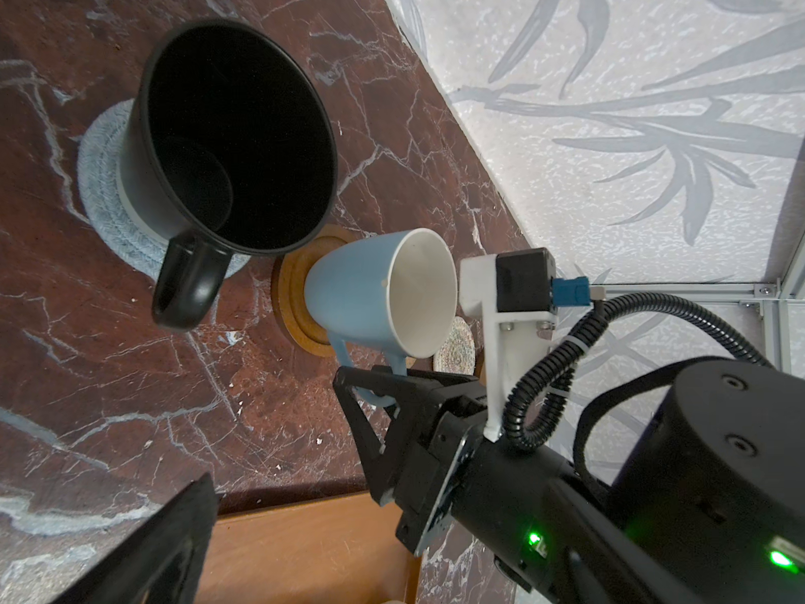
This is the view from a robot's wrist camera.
Straight-line range from the fingertips to the black cup at column 230, row 151: 21.0 cm.
Taken left-right from the claw, the light blue cup at column 382, row 289 is located 0.6 cm right.
The vertical component of the light blue cup at column 382, row 289's offset from the gripper axis, in the wrist image, is 0.2 cm up.
